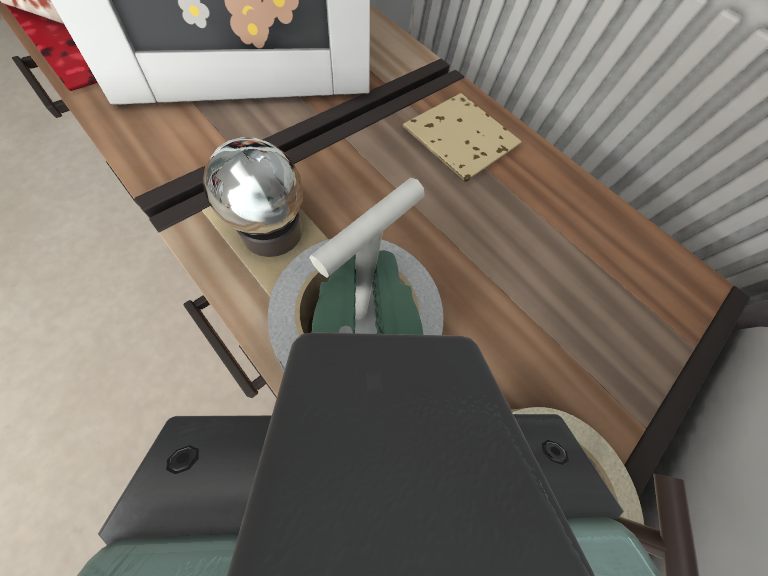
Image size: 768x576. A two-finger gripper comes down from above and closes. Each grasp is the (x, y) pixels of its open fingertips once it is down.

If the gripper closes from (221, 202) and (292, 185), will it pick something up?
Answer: No

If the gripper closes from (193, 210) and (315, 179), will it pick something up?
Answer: Yes

